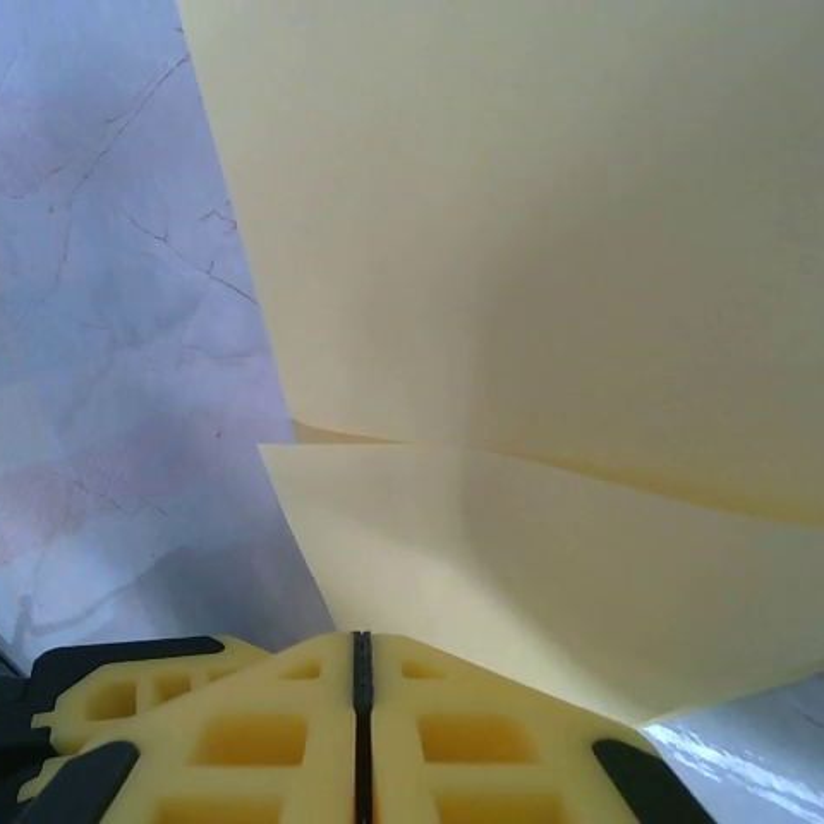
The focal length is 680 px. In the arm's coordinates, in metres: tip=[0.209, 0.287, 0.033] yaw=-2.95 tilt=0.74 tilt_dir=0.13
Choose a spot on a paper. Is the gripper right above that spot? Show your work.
Paper: pixel (632, 605)
Going straight down, the gripper lands at: (467, 581)
Offset right in the picture ~ 0.026 m
Offset up in the picture ~ 0.009 m (as if seen from straight overhead; perspective puts the point's pixel below the landing spot)
Picture right, in the arm's axes = (cos(yaw), sin(yaw)) = (cos(-2.95), sin(-2.95)) = (-0.982, -0.190)
Picture up, in the arm's axes = (-sin(yaw), cos(yaw)) = (0.190, -0.982)
Move = offset right * picture right + offset up * picture up = 0.026 * (-0.982, -0.190) + 0.009 * (0.190, -0.982) = (-0.024, -0.014) m
New position = tip + move = (0.209, 0.287) + (-0.024, -0.014) = (0.185, 0.273) m
Length of the move = sqrt((-0.024)**2 + (-0.014)**2) = 0.028 m
Lined up (within 0.02 m)? 0.028 >= 0.02, so no
